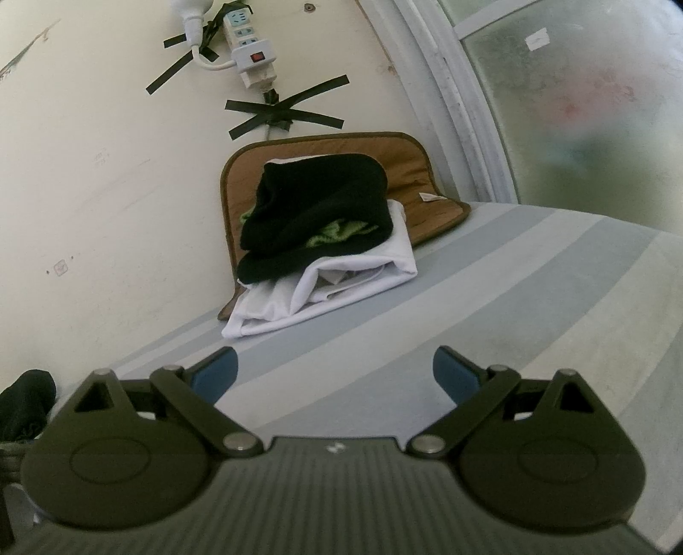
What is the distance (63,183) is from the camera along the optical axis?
0.37 meters

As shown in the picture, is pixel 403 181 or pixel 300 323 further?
pixel 403 181

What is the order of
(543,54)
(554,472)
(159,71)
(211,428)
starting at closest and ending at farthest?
(554,472) < (211,428) < (543,54) < (159,71)

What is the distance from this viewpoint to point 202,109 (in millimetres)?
382

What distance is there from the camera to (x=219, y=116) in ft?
1.28

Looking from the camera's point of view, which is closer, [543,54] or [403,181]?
[543,54]

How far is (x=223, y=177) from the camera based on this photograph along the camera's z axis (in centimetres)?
41.1

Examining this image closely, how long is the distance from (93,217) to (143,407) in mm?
476

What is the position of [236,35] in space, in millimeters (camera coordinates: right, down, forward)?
(-129, -346, 342)

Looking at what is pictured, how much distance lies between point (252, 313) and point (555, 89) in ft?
1.43

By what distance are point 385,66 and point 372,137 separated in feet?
0.41

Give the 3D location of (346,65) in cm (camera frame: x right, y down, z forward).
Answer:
(3.0, -30.9, 38.7)

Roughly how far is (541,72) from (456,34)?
15.3cm

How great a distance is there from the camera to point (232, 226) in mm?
420

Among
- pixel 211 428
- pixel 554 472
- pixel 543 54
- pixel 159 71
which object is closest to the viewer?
pixel 554 472

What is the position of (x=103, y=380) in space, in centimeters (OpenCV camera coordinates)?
(-6.5, 3.0, 7.1)

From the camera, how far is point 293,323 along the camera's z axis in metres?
0.29

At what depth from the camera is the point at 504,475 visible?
4.3cm

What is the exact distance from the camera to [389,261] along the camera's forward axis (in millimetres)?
261

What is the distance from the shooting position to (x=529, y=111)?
0.31 m

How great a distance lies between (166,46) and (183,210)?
270 millimetres

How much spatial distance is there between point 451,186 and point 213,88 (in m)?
0.40
